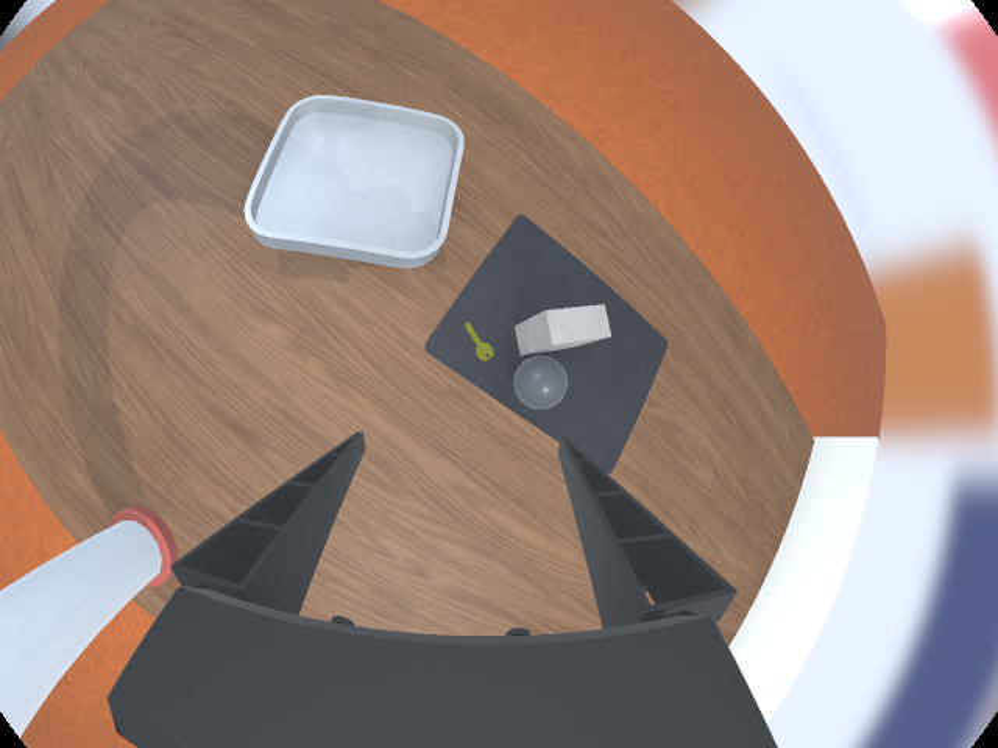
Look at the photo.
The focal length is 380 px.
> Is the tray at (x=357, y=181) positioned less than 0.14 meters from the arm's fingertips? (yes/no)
no
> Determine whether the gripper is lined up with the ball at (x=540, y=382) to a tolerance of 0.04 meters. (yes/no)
no
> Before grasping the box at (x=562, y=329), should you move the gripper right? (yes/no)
yes
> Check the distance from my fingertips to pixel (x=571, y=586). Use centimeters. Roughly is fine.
Approximately 36 centimeters.
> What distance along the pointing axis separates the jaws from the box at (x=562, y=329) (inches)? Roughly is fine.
Something like 8 inches.
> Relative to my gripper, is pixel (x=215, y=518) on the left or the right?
Should be left.
